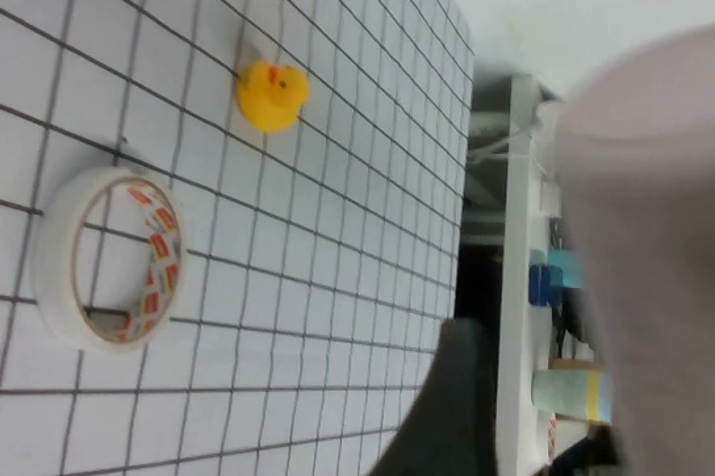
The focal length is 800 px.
the yellow duck near (272, 94) physical width = 4.5 centimeters
